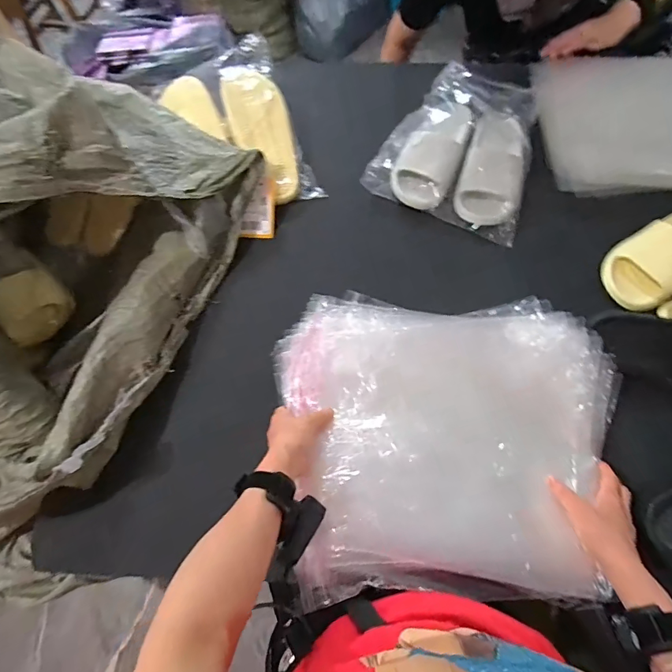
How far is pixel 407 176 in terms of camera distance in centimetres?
75.8

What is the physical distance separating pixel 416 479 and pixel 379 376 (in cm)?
14.0

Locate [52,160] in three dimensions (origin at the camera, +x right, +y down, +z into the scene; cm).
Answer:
(-36.7, -22.8, 54.5)

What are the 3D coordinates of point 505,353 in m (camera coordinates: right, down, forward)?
(0.231, 0.023, 0.564)

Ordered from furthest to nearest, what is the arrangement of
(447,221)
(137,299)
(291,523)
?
(447,221) → (137,299) → (291,523)

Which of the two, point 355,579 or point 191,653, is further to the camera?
point 355,579

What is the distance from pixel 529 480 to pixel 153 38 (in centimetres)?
230.1

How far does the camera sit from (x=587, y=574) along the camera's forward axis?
1.565 feet

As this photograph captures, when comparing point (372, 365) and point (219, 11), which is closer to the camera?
point (372, 365)

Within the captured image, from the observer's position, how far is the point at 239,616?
33.1 cm

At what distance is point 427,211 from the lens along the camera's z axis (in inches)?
29.03

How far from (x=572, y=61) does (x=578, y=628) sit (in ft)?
3.276

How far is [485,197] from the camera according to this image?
2.428 feet

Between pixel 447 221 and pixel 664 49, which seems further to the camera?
pixel 664 49

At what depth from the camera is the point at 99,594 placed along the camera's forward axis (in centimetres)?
127.1

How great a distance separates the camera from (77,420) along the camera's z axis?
0.521 metres

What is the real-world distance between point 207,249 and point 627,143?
2.551ft

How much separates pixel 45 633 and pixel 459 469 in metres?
1.349

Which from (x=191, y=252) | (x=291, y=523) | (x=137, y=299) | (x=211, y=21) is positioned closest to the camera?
(x=291, y=523)

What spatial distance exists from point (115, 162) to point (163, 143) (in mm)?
123

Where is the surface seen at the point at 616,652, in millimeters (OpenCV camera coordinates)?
(273, 308, 405)

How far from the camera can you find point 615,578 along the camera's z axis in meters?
0.425

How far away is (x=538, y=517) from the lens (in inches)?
20.20
